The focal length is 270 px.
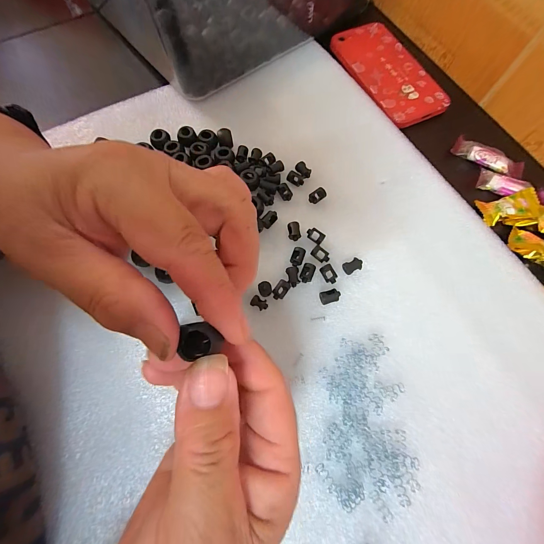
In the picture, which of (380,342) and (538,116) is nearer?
(380,342)

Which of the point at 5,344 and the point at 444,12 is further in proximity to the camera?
the point at 444,12

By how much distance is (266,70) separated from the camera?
11.11 inches

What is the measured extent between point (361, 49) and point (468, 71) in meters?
0.115

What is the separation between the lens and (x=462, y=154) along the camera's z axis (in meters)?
0.260

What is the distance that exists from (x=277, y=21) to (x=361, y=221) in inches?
8.61

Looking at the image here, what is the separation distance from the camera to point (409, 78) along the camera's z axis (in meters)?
0.283

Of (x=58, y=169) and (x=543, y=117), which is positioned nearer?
(x=58, y=169)

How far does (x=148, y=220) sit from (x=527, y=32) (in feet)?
1.143

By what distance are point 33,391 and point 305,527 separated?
7.72 inches

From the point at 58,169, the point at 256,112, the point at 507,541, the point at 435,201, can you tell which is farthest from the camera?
the point at 256,112

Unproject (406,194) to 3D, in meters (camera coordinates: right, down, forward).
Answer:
(0.118, -0.069, 0.238)

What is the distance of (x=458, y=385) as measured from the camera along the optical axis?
0.193 m

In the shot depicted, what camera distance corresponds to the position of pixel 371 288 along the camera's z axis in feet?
0.703

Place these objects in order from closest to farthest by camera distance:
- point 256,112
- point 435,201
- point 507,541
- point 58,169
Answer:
point 58,169 → point 507,541 → point 435,201 → point 256,112

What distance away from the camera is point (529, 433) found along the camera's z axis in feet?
0.604

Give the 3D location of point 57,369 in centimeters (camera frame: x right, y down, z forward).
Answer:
(-14.8, 6.7, 19.4)

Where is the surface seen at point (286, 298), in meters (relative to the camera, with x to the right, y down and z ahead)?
(0.012, 0.020, 0.208)

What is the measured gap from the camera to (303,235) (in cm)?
22.3

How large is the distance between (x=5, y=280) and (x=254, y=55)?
0.938 feet

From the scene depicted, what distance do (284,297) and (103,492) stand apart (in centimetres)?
16.6

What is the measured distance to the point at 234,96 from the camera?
27.6cm

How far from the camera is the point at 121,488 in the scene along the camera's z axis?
0.571 feet
